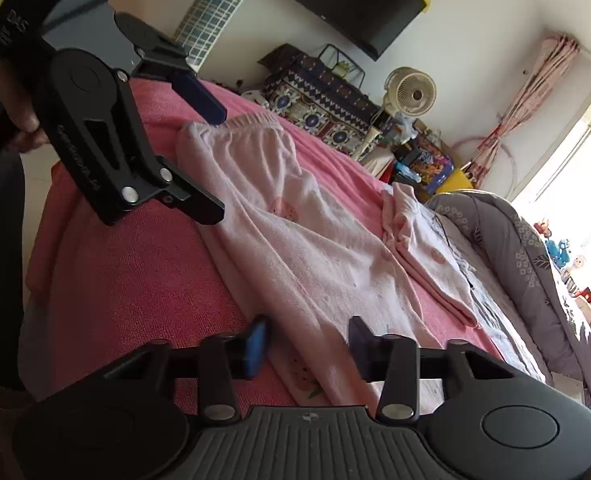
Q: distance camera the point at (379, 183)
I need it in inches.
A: 23.3 inches
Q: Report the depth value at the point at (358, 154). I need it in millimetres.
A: 1612 millimetres
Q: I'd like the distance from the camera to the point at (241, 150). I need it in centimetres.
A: 25.6 centimetres
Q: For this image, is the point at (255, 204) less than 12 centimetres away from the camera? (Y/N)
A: N
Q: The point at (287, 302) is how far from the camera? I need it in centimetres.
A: 14.0 centimetres
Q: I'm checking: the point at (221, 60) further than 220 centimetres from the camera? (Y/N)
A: N
